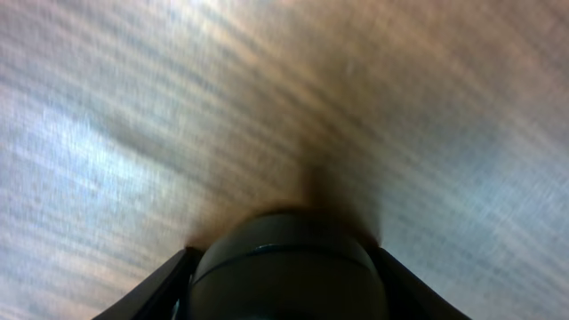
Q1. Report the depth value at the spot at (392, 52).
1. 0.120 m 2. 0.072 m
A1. 2.

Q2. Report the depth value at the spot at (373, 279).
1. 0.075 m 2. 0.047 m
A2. 1.

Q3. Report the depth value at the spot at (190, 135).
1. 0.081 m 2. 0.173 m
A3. 1.

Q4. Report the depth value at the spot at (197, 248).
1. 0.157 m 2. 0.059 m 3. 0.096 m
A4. 3.

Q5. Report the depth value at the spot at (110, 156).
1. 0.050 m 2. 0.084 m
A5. 2.

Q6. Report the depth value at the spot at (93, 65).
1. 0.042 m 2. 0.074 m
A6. 2.

